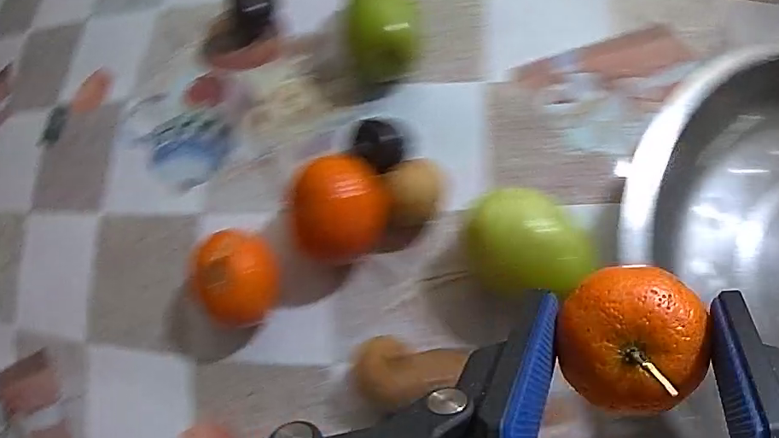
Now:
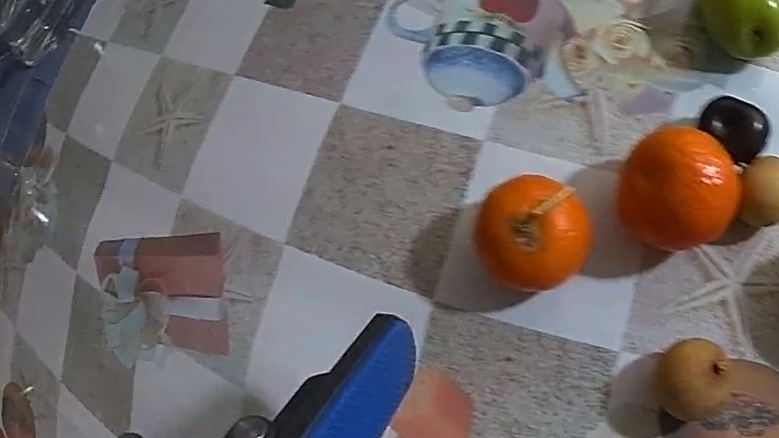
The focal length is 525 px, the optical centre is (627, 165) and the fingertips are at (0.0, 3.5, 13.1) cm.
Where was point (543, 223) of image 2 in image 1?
[227, 268]
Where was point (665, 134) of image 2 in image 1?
[310, 167]
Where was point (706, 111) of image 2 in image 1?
[358, 137]
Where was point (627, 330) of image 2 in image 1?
[334, 345]
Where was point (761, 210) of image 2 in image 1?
[405, 209]
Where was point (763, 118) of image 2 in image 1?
[392, 129]
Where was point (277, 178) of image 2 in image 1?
[71, 290]
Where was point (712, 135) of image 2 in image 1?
[360, 155]
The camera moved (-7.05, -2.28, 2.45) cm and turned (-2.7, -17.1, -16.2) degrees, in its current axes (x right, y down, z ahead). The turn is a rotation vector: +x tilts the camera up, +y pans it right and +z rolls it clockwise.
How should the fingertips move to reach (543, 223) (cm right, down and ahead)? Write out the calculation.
Match in image 1: (227, 268)
Lens distortion: too large to triangulate
Depth ≈ 15.2 cm
Right of the camera = (x - centre x) × depth / focal length = (543 - 627) × 15.2 / 525 = -2.4 cm
Down from the camera = (y - centre y) × depth / focal length = (223 - 165) × 15.2 / 525 = 1.7 cm
Offset = (right, down, depth) - fingertips = (-2.4, 1.7, 15.2) - (0.0, 3.5, 13.1) = (-2.4, -1.8, 2.1) cm
Between the fingers? no
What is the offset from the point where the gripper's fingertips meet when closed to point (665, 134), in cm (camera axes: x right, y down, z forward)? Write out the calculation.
Match in image 1: (310, 167)
Lens distortion: too large to triangulate
Depth ≈ 16.5 cm
Right of the camera = (x - centre x) × depth / focal length = (665 - 627) × 16.5 / 525 = 1.2 cm
Down from the camera = (y - centre y) × depth / focal length = (134 - 165) × 16.5 / 525 = -1.0 cm
Offset = (right, down, depth) - fingertips = (1.2, -1.0, 16.5) - (0.0, 3.5, 13.1) = (1.2, -4.5, 3.4) cm
Between the fingers? no
